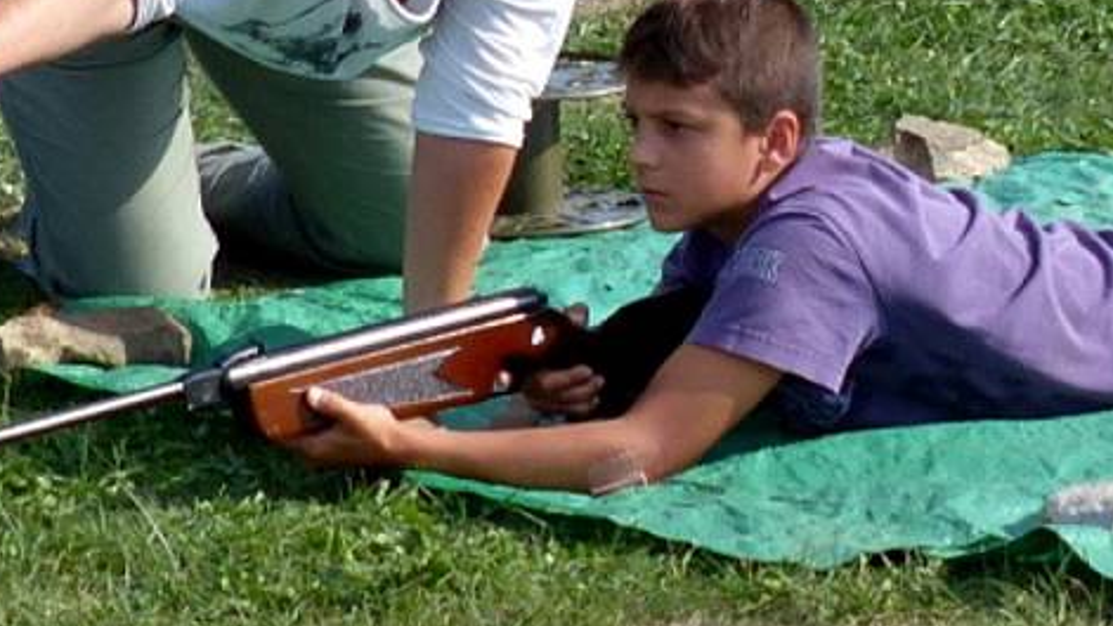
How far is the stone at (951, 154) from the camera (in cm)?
922.5
